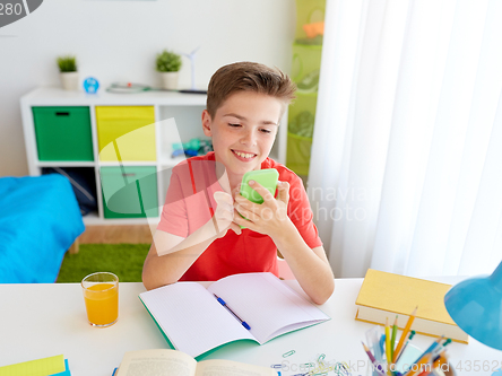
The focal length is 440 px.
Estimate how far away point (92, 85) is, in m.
2.668
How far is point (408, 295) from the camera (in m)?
0.889
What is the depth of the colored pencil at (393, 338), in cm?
57.3
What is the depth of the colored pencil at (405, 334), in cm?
58.2
